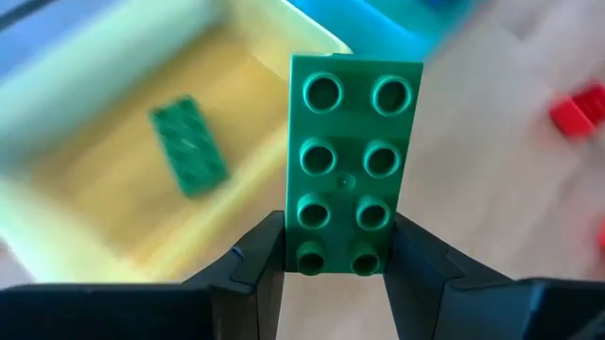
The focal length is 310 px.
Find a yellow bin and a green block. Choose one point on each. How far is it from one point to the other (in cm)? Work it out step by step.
Yellow bin: at (101, 223), depth ≈ 19.8 cm
Green block: at (354, 93), depth ≈ 7.5 cm
Offset across the image ≈ 15.3 cm
Depth offset = 19.8 - 7.5 = 12.3 cm
Total distance = √(offset across the image² + depth offset²) = √(15.3² + 12.3²) = 19.6 cm
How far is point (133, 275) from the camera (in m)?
0.187
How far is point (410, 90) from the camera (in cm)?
7.4
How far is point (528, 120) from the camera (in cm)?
24.0
